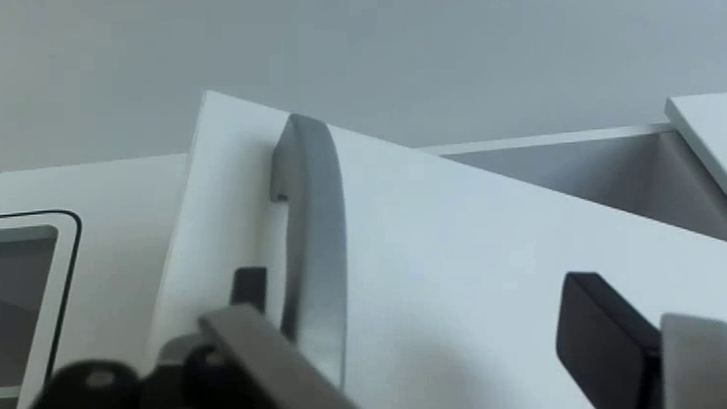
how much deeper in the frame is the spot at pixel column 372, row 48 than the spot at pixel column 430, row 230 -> 19.6 cm.
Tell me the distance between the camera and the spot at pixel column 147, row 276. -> 32.0 cm.
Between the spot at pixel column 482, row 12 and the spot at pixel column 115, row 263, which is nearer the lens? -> The spot at pixel column 115, row 263.
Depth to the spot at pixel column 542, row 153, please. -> 40.6 cm.
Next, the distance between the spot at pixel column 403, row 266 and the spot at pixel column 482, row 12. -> 24.8 cm.
